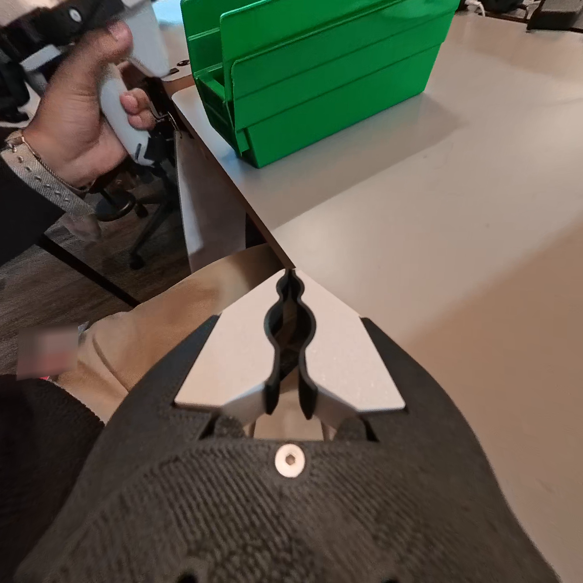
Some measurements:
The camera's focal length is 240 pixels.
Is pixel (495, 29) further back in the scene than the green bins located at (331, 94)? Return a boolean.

true

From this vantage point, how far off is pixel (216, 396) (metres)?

0.066 m

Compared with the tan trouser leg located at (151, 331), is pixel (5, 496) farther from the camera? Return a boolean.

false

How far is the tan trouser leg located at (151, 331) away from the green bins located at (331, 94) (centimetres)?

34.8 cm

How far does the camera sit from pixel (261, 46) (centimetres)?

20.6 cm

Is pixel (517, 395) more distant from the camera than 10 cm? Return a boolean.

true

